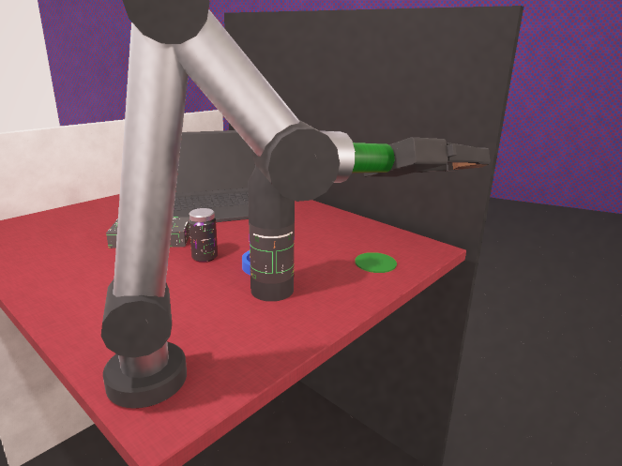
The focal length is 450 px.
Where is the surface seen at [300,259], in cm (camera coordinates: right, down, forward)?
(-2.4, 6.2, 106.7)

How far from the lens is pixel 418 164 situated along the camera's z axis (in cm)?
59.2

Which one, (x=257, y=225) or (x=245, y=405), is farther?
(x=257, y=225)

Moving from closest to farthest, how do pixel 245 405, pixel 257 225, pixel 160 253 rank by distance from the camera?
1. pixel 160 253
2. pixel 245 405
3. pixel 257 225

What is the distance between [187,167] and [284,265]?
2.357 ft

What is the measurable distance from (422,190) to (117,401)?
0.899 m

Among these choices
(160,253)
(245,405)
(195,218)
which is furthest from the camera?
(195,218)

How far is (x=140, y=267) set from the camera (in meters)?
0.578

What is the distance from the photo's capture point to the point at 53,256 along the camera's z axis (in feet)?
3.451

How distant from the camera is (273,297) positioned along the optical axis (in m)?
0.891

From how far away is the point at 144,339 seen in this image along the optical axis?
23.78 inches

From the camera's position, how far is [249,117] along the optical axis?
51.1 cm

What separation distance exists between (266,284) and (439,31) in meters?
0.737

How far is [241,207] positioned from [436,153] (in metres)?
0.832

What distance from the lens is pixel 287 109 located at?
0.531m

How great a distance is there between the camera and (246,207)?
1.344 metres

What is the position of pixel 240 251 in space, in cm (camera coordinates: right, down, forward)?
(-17.0, 4.5, 109.7)

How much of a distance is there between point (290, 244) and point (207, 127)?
93.5cm

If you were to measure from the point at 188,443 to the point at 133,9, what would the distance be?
0.512 meters

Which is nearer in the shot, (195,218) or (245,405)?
(245,405)

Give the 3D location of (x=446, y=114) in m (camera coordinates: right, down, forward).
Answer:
(0.341, -0.298, 1.124)

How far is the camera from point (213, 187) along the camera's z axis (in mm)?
1460
